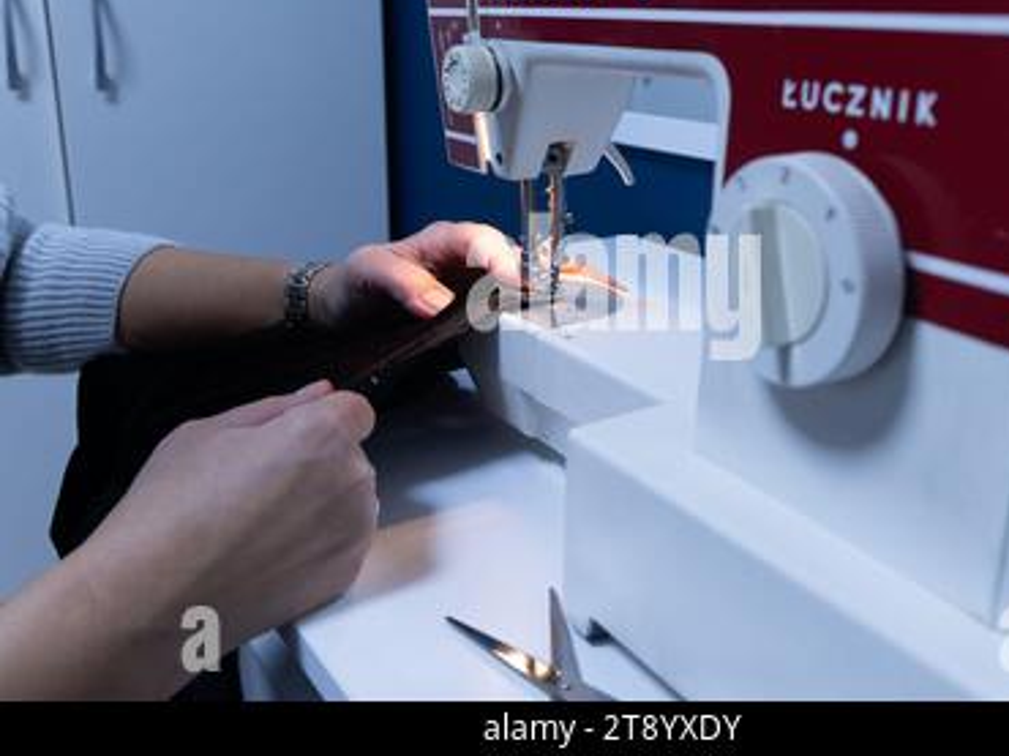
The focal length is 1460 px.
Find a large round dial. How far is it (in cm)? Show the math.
Position in the image: (816, 266)
Edge pixels: (789, 156), (846, 378)
Size in pixels = sqrt((846 - 789)^2 + (378 - 156)^2) = 229 px
True size ≈ 6.7 cm
Distance = focal length * true size / size in pixels = 1460 * 6.7 / 229 = 42.7 cm
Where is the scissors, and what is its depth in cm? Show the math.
Position in the image: (538, 670)
Edge pixels: (448, 618), (614, 700)
Size in pixels = sqrt((614 - 448)^2 + (700 - 618)^2) = 185 px
True size ≈ 6.1 cm
Distance = focal length * true size / size in pixels = 1460 * 6.1 / 185 = 48.1 cm
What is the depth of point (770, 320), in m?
0.449
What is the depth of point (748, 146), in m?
0.470
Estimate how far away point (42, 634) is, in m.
0.449
